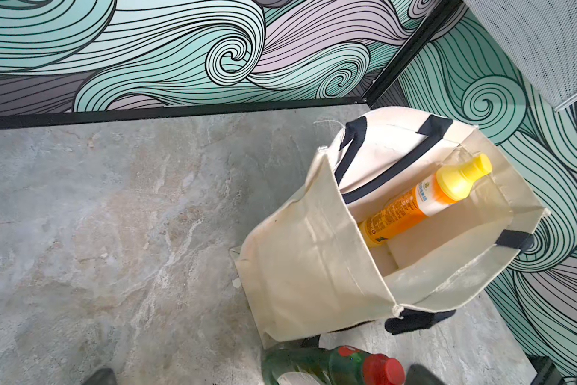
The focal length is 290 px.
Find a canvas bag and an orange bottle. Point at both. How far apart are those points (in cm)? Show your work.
Canvas bag: pixel (321, 284), depth ≈ 28.7 cm
Orange bottle: pixel (446, 188), depth ≈ 43.2 cm
Gap in the image plane ≈ 24.2 cm
Depth gap = 43.2 - 28.7 = 14.5 cm
Distance = √(gap in the image plane² + depth gap²) = √(24.2² + 14.5²) = 28.2 cm
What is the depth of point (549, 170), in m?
0.586
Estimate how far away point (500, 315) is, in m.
0.709
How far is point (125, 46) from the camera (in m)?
0.435
